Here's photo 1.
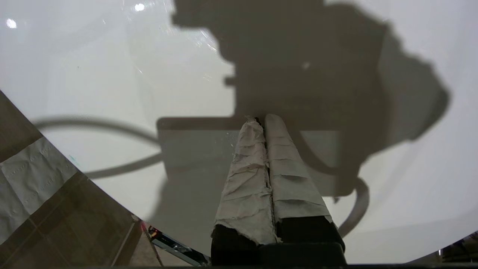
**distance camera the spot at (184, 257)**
79.5 cm

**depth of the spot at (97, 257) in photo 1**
64.3 cm

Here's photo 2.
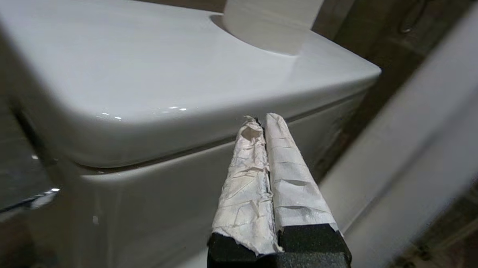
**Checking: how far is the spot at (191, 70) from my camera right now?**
19.6 cm

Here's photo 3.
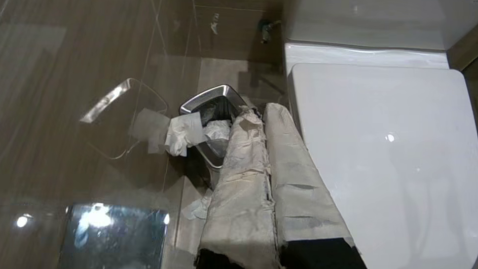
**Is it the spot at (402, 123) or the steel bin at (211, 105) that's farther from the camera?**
The steel bin at (211, 105)

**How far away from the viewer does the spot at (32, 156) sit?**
26.6 cm

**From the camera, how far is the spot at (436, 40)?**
76.3 cm

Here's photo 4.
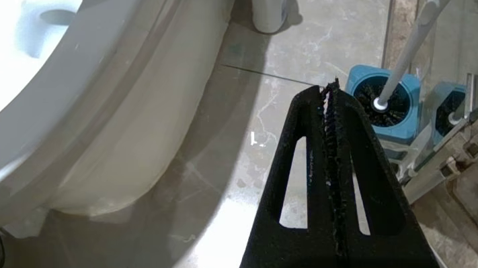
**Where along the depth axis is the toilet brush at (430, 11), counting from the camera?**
39.3 cm

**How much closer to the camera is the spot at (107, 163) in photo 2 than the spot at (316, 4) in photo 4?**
69.6 cm

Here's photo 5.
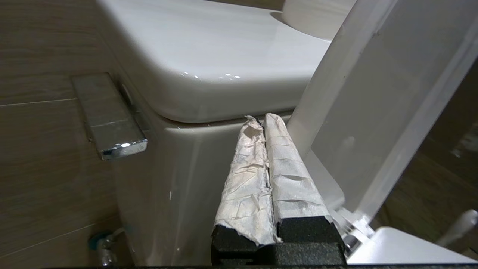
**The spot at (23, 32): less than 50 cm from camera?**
Yep

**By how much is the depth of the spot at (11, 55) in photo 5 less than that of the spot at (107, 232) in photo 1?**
39.1 cm

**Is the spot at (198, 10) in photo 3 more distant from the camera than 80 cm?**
Yep

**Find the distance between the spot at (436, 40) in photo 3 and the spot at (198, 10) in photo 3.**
72.3 cm

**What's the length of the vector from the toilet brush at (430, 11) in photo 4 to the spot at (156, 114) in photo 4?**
38.5 cm

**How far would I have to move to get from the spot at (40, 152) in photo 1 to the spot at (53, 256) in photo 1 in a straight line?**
27.6 cm

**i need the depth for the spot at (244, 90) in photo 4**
77.6 cm

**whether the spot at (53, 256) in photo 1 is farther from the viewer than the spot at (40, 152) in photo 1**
Yep

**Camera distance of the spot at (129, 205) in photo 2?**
16.7 cm

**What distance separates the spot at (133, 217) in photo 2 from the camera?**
17.8 cm

